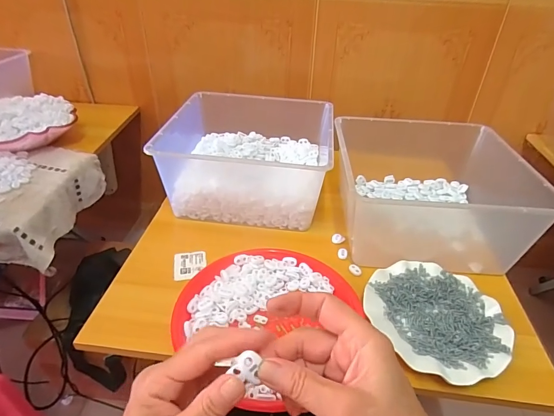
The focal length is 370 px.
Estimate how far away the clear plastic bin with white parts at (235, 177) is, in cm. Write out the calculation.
Endpoints: (143, 151), (333, 151)
Physical span ≈ 36.8 cm
Apparent span = 333 - 143 = 190 px
Distance = focal length · physical span / apparent span = 370 · 36.8 / 190 = 71.7 cm
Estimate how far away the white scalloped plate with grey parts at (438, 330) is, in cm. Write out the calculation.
Endpoints: (363, 292), (512, 354)
Physical span ≈ 22.2 cm
Apparent span = √((512 - 363)² + (354 - 292)²) = 161 px
Distance = focal length · physical span / apparent span = 370 · 22.2 / 161 = 51.0 cm
